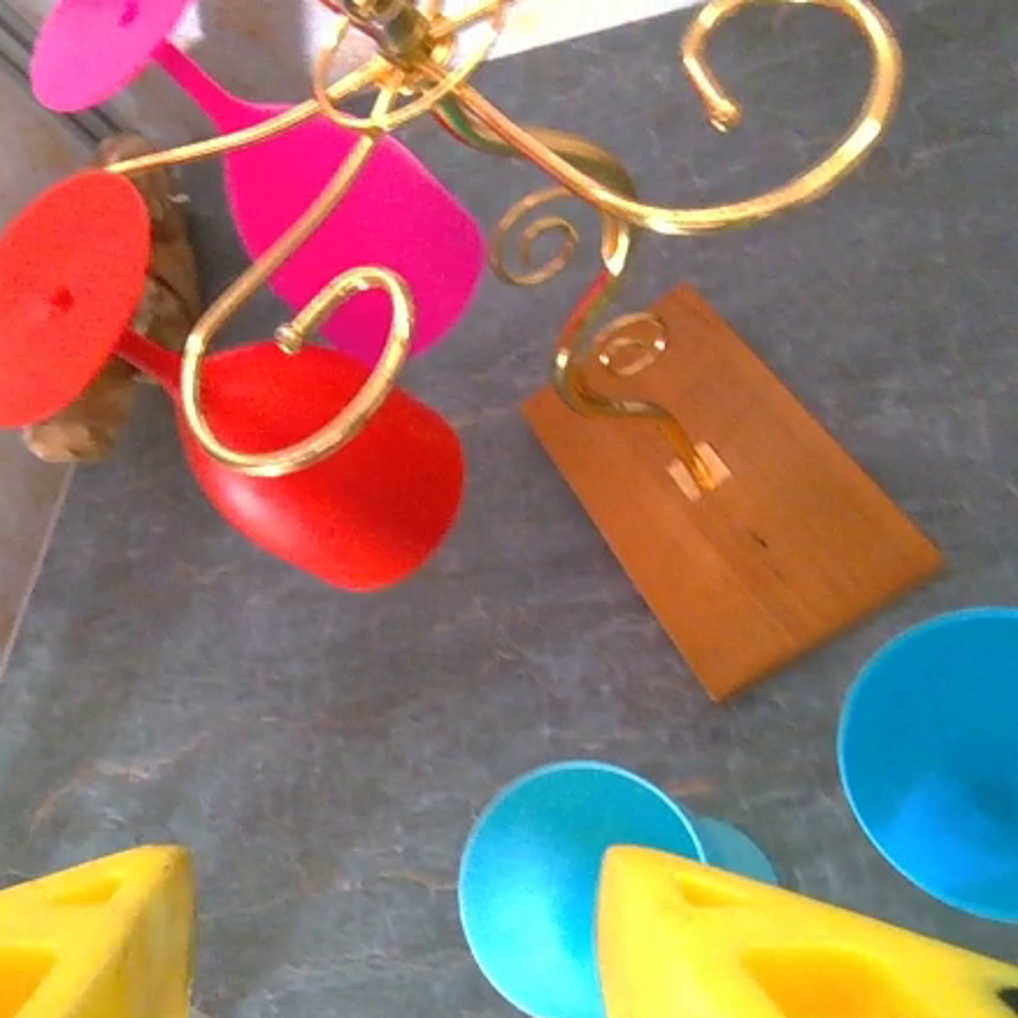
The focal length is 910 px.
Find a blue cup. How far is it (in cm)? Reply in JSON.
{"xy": [986, 719], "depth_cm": 29.1}
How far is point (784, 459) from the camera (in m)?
0.45
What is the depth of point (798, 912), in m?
0.07
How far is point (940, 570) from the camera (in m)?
0.42
